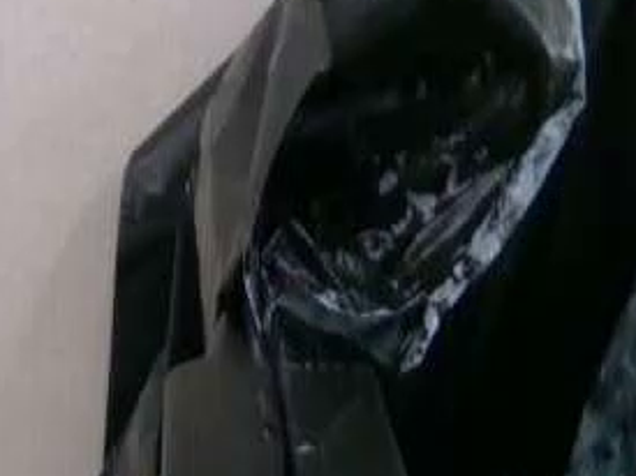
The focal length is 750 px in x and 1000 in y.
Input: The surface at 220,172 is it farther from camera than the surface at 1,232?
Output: No
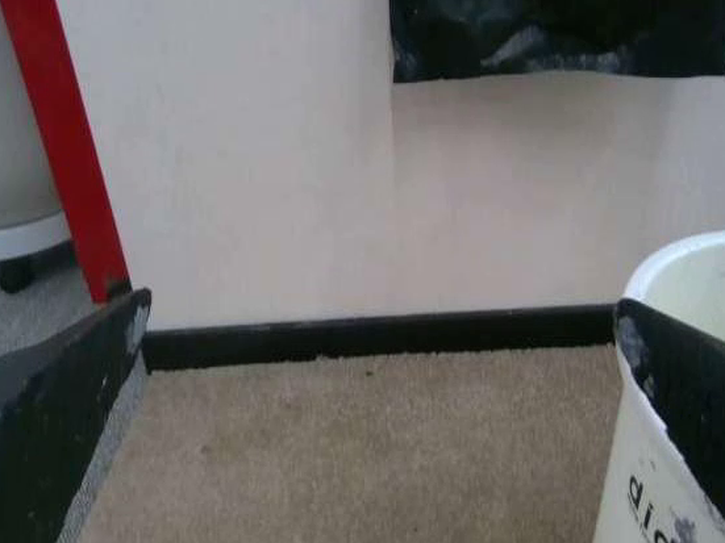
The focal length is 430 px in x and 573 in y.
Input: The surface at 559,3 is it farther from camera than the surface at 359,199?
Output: No
